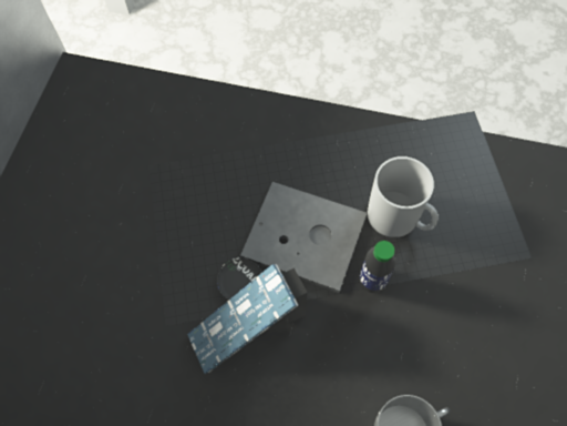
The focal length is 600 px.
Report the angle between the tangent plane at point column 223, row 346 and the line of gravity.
50 deg
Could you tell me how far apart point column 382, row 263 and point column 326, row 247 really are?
14.9 centimetres
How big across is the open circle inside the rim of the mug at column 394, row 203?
8.9 centimetres
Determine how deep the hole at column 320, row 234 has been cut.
0.7 centimetres
